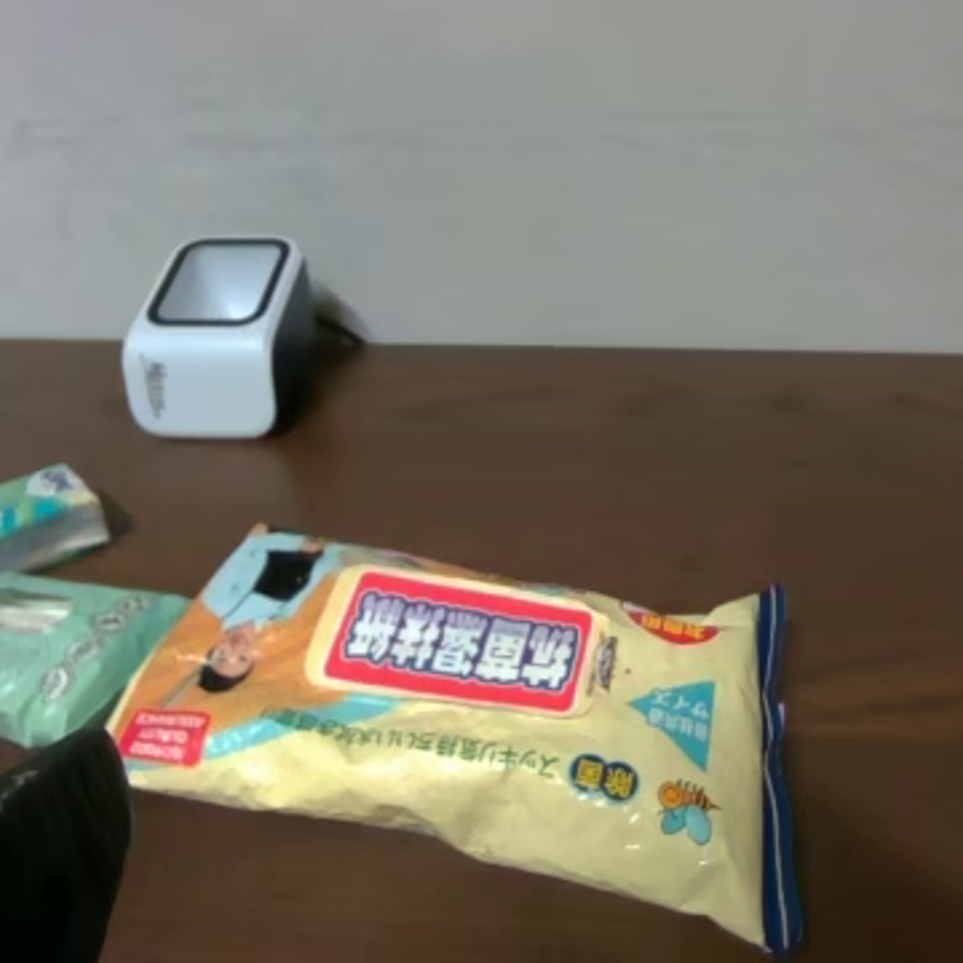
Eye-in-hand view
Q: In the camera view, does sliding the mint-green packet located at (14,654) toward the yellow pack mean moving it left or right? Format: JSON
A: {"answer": "right"}
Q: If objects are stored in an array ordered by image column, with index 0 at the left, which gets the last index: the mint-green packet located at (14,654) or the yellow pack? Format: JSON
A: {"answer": "the yellow pack"}
